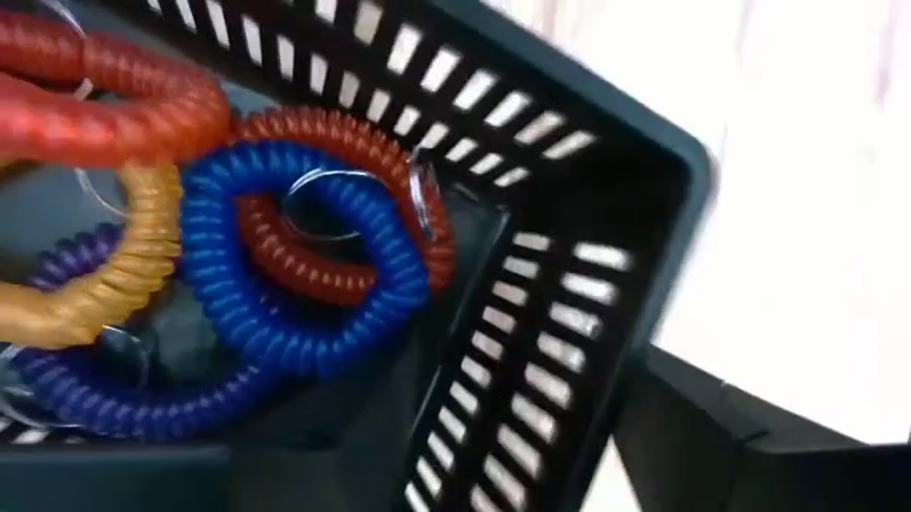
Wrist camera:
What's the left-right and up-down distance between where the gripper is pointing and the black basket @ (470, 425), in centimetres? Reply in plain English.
0.7 cm left and 2.0 cm down to line up with the black basket.
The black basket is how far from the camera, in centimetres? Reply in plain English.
11.1 cm or so.
